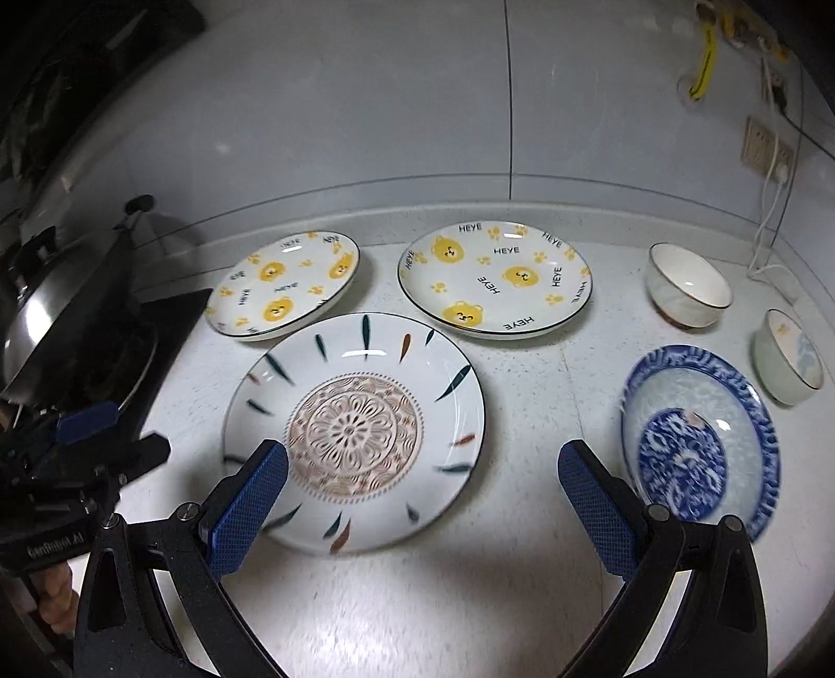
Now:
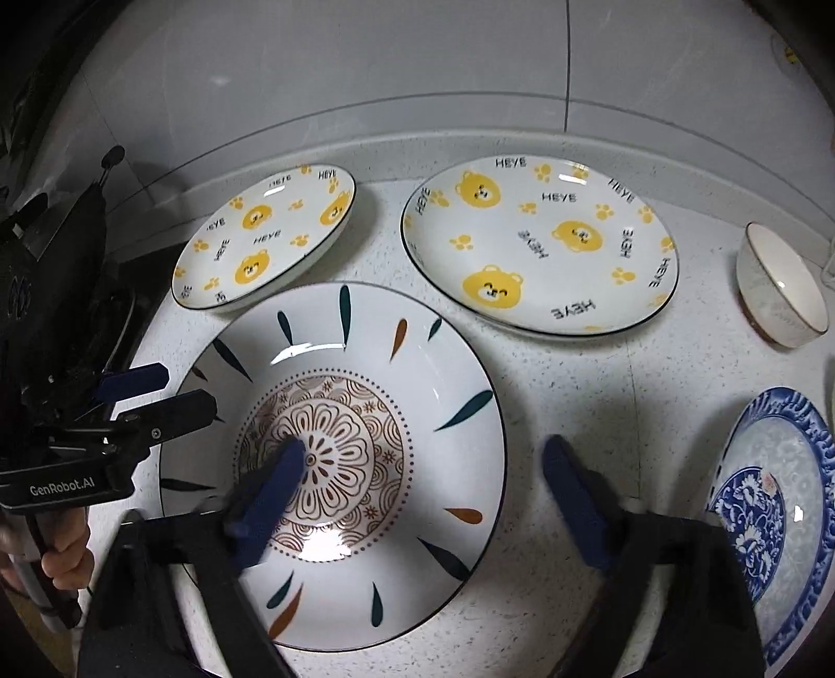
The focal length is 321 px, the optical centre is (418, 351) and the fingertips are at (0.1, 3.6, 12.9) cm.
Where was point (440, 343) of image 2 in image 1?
[433, 345]
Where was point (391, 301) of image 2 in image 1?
[398, 322]
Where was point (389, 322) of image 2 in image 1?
[397, 337]
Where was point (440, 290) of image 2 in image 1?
[429, 315]
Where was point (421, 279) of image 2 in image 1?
[416, 309]
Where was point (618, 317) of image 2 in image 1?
[550, 323]
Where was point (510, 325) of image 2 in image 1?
[478, 331]
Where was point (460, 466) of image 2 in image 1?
[455, 417]
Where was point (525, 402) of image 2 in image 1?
[492, 382]
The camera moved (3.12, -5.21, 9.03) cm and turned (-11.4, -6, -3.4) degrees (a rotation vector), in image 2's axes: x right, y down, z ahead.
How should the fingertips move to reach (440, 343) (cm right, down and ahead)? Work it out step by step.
Match in image 1: (433, 345)
Lens distortion: small
With the camera's turn undone = (433, 345) rotated by (11.4, 6, 3.4) degrees = (470, 282)
Disparity in y = 282 - 343 = -61 px
Pixels from centre = 282 - 351 = -69 px
Depth = (focal length · move down - pixels from centre · move ahead) / disparity = (321 · (-5.21) - (-69) · 9.03) / (-61) = (-1672.41 - (-623.07)) / (-61) = -1049.34 / (-61) = 17.2 cm
Right of the camera = (x - centre x) · depth / focal length = (440 - 418) · 17.2 / 321 = 1.2 cm
Down from the camera = (y - centre y) · depth / focal length = (343 - 351) · 17.2 / 321 = -0.4 cm
From the fingertips = (right, down, depth) - fingertips = (1.2, -0.4, 17.2) - (0.1, 3.6, 12.9) = (1.1, -4.0, 4.3) cm
If I closed now, would that point be between the fingertips? no
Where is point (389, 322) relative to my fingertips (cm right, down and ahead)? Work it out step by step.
Match in image 1: (397, 337)
Lens distortion: small
With the camera's turn undone = (397, 337) rotated by (11.4, 6, 3.4) degrees = (433, 271)
Disparity in y = 271 - 322 = -51 px
Pixels from centre = 271 - 351 = -80 px
Depth = (focal length · move down - pixels from centre · move ahead) / disparity = (321 · (-5.21) - (-80) · 9.03) / (-51) = (-1672.41 - (-722.4)) / (-51) = -950.01 / (-51) = 18.6 cm
Right of the camera = (x - centre x) · depth / focal length = (389 - 418) · 18.6 / 321 = -1.7 cm
Down from the camera = (y - centre y) · depth / focal length = (322 - 351) · 18.6 / 321 = -1.7 cm
From the fingertips = (right, down, depth) - fingertips = (-1.7, -1.7, 18.6) - (0.1, 3.6, 12.9) = (-1.8, -5.3, 5.7) cm
If I closed now, would that point be between the fingertips? no
